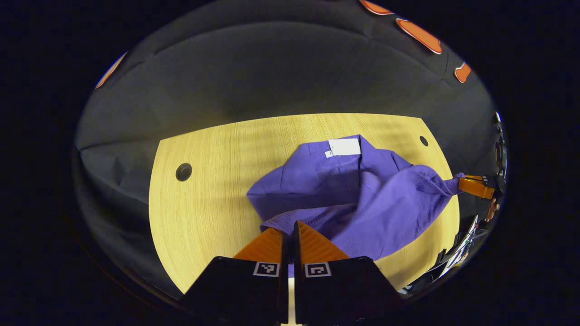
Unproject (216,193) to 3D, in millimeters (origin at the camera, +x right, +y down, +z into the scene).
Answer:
(-184, 80, 328)

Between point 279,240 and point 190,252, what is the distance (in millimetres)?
343

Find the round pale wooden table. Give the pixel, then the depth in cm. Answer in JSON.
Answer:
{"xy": [204, 190], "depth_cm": 33.0}

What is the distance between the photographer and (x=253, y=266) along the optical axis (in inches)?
2.50

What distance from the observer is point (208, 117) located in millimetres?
343

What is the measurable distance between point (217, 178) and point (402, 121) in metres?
0.720

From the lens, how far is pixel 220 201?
0.319 m

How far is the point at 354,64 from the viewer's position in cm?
19.6

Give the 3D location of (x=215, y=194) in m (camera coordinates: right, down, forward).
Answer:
(-0.188, 0.081, 0.327)

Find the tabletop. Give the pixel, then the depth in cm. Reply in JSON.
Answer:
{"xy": [183, 172], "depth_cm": 34.9}

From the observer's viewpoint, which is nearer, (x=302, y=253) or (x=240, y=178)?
(x=302, y=253)

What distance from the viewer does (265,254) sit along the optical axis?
0.275ft

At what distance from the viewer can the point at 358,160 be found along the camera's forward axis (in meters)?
0.369

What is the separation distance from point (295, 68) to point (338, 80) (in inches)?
4.26

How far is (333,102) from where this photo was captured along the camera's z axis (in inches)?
14.26

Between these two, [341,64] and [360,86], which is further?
[360,86]

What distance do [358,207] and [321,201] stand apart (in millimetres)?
116

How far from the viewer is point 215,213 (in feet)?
0.999

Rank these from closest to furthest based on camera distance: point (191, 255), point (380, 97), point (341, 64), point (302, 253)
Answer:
point (302, 253) → point (341, 64) → point (191, 255) → point (380, 97)
